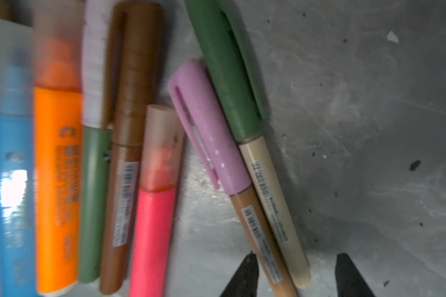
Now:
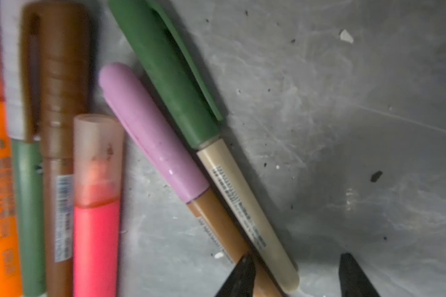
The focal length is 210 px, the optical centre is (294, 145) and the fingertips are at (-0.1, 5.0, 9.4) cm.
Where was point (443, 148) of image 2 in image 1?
out of view
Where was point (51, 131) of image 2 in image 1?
[123, 119]
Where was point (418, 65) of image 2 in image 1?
out of view
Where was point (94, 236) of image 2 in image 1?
[154, 220]
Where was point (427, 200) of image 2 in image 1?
out of view
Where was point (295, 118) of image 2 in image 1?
[343, 111]
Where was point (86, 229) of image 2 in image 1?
[147, 213]
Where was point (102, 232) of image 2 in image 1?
[160, 218]
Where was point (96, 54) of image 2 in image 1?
[164, 50]
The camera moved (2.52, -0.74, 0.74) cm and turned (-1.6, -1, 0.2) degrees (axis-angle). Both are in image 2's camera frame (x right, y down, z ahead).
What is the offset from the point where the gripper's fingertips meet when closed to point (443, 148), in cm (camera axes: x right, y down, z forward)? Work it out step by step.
Same point in image 1: out of view, so can't triangulate
Depth by eye ≈ 9.8 cm
Right of the camera = (x − centre x) × depth / focal length = (443 − 294) × 9.8 / 210 = 7.0 cm
Down from the camera = (y − centre y) × depth / focal length = (148 − 145) × 9.8 / 210 = 0.1 cm
Offset = (right, down, depth) − fingertips = (7.0, 0.1, 9.8) − (-0.1, 5.0, 9.4) = (7.1, -4.9, 0.4) cm
Between the fingers? no
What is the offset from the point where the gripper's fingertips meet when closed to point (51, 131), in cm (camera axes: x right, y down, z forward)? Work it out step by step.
Same point in image 1: (123, 119)
Lens distortion: small
Without the rotation = (123, 119) rotated by (1.6, 1, -0.2) degrees = (128, 114)
Parallax in x = 128 − 51 = 77 px
Pixels from centre = 128 − 294 = -166 px
Depth = (focal length × move right − pixels from centre × move ahead) / parallax = (210 × 2.52 − (-166) × 0.74) / 77 = (529.2 − (-122.84)) / 77 = 652.04 / 77 = 8.5 cm
Right of the camera = (x − centre x) × depth / focal length = (51 − 294) × 8.5 / 210 = -9.8 cm
Down from the camera = (y − centre y) × depth / focal length = (131 − 145) × 8.5 / 210 = -0.6 cm
Offset = (right, down, depth) − fingertips = (-9.8, -0.6, 8.5) − (-0.1, 5.0, 9.4) = (-9.7, -5.6, -0.9) cm
Between the fingers? no
